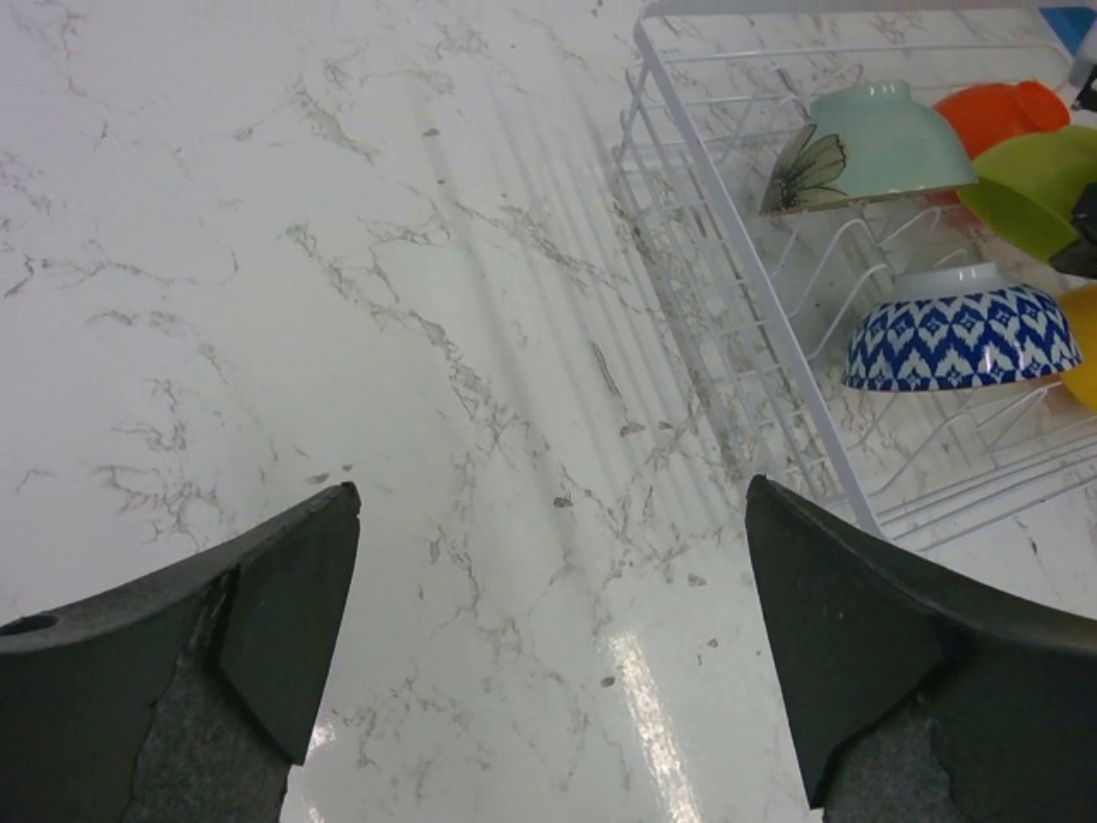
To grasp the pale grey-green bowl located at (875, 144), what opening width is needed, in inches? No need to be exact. 4in
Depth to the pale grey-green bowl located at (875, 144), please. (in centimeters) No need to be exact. 36cm
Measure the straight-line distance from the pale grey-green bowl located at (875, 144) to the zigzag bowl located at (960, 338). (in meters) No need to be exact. 0.12m
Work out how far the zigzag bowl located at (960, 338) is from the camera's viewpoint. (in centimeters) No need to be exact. 32cm
